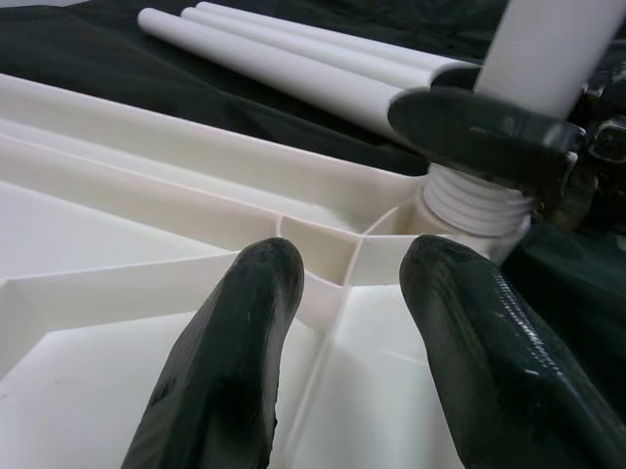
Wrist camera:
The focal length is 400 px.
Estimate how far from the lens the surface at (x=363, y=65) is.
319 millimeters
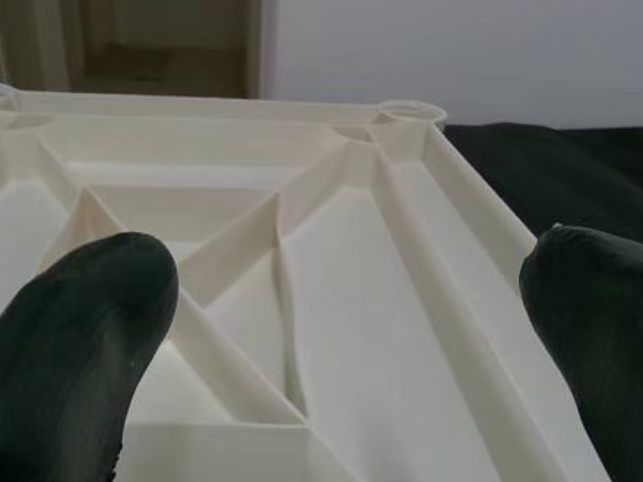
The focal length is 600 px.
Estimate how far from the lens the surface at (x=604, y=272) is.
81 millimeters
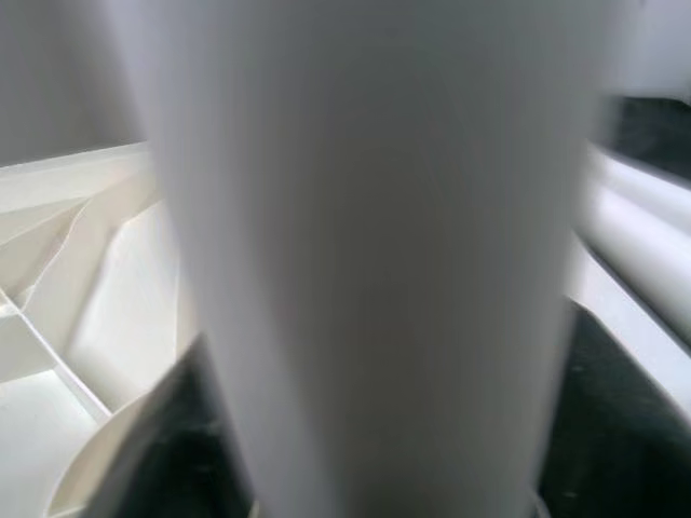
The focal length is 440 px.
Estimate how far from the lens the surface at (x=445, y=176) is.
42 millimeters
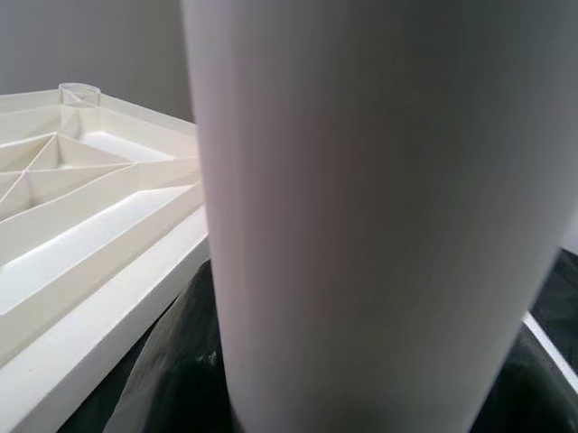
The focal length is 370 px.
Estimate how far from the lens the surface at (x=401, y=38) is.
39 millimeters
